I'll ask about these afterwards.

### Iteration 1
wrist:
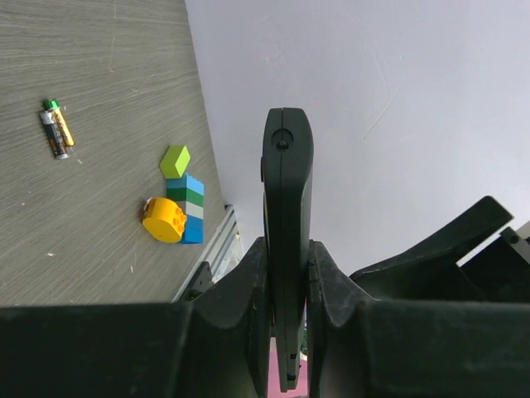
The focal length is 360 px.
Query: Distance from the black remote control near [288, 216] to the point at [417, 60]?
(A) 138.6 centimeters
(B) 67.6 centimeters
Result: B
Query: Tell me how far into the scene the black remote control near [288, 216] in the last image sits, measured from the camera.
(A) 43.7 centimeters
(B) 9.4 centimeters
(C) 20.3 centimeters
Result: B
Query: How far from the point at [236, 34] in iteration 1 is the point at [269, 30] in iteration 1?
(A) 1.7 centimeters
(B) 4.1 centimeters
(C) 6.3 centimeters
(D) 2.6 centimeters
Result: C

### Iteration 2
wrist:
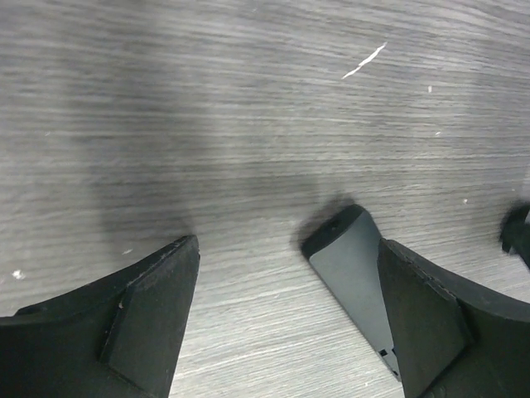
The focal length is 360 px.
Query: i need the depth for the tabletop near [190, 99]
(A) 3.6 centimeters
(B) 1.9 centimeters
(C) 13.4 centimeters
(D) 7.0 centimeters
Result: C
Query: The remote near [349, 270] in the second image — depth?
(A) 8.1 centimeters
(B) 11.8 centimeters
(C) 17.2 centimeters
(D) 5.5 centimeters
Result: C
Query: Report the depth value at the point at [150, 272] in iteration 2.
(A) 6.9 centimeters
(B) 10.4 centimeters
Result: B
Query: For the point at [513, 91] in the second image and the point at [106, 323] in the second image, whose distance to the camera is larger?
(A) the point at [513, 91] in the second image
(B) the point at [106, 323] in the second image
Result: A
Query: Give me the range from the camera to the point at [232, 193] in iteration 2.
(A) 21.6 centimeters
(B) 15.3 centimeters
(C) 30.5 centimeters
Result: B
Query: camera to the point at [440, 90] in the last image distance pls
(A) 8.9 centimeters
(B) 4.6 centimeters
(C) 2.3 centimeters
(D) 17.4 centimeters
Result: D
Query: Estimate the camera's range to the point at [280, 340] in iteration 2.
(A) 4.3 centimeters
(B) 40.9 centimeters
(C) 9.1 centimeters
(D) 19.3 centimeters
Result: D
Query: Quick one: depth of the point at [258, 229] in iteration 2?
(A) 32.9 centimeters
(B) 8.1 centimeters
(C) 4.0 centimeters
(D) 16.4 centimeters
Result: D
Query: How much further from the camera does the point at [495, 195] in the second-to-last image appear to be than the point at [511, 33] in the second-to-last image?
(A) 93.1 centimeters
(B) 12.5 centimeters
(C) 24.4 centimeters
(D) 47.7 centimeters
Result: B
